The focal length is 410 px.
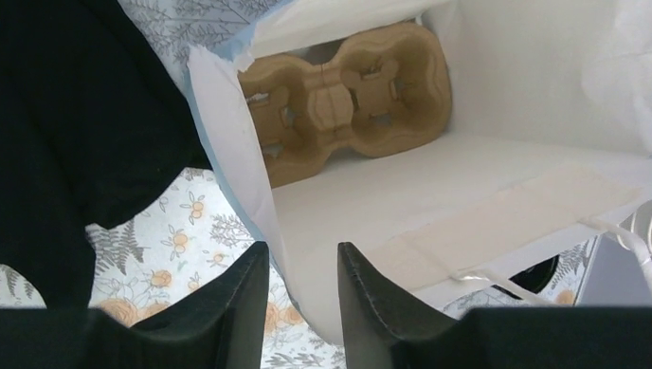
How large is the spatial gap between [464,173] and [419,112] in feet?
0.44

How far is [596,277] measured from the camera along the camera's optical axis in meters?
0.64

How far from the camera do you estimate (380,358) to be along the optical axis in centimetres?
7.0

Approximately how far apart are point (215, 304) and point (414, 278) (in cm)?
10.6

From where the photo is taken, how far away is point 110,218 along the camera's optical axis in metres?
0.33

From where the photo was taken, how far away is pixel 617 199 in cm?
20.2

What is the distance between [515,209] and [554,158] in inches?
2.65

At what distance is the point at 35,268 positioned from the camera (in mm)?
332

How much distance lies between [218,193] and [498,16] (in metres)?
0.28

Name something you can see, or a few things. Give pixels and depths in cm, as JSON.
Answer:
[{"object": "brown cardboard cup carrier", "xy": [342, 104], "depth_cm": 36.6}]

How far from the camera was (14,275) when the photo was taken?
342mm

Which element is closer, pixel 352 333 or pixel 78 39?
pixel 352 333

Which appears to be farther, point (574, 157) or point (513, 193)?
point (574, 157)

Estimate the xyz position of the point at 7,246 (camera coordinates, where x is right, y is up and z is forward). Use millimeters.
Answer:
(-257, -50, 314)

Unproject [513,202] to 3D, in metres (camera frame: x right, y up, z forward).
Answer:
(0.098, -0.010, 0.216)

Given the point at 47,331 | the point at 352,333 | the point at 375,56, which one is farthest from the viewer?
the point at 375,56

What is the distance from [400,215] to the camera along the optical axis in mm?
231

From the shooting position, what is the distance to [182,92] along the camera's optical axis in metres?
0.36
